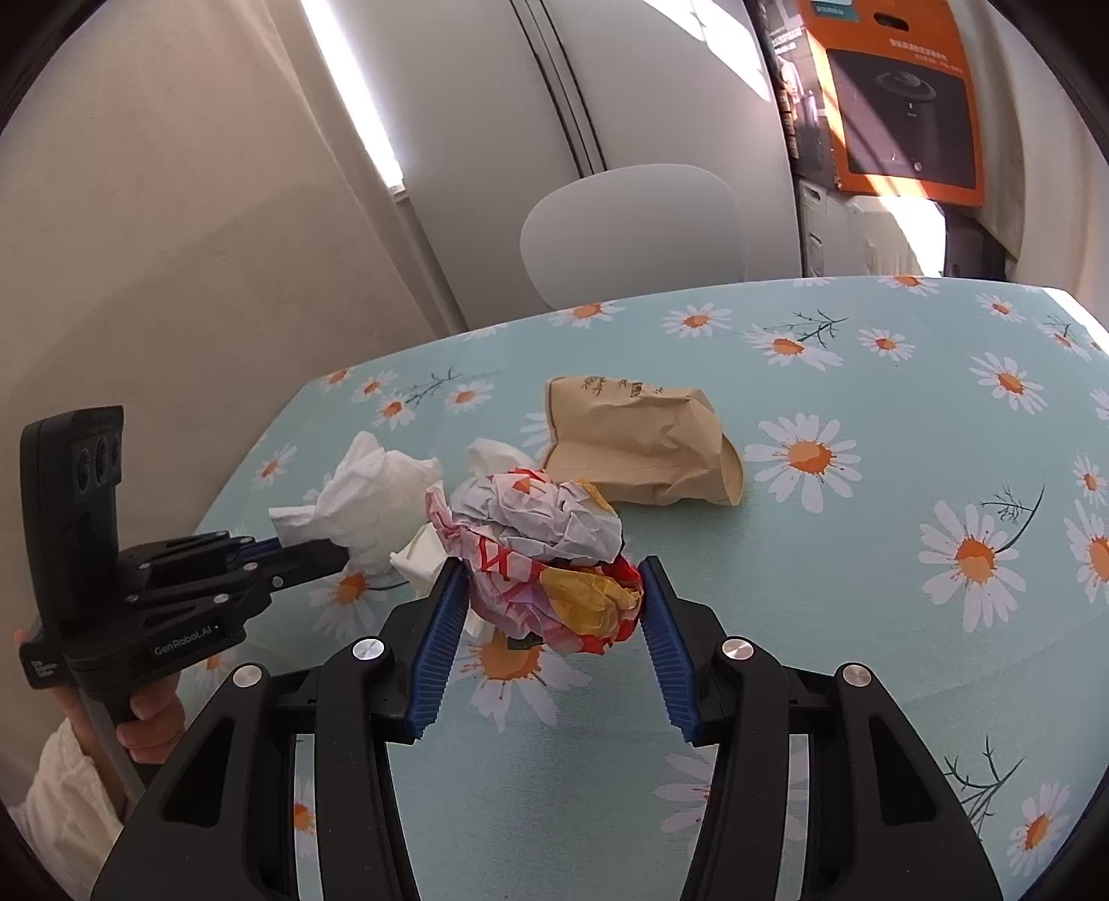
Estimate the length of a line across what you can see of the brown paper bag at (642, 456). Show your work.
Physical span ≈ 5.0 cm
Endpoints: (639, 504), (648, 383)
Span in the image = √((648 - 639)² + (504 - 383)²) = 121 px
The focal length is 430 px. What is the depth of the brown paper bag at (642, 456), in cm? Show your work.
Distance from the camera = focal length · physical span / span in the image = 430 · 5.0 / 121 = 17.8 cm
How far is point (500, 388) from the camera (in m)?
0.31
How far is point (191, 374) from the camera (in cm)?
34.2
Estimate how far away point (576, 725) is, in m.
0.13
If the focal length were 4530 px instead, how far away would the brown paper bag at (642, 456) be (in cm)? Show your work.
Distance from the camera = focal length · physical span / span in the image = 4530 · 5.0 / 121 = 187.2 cm
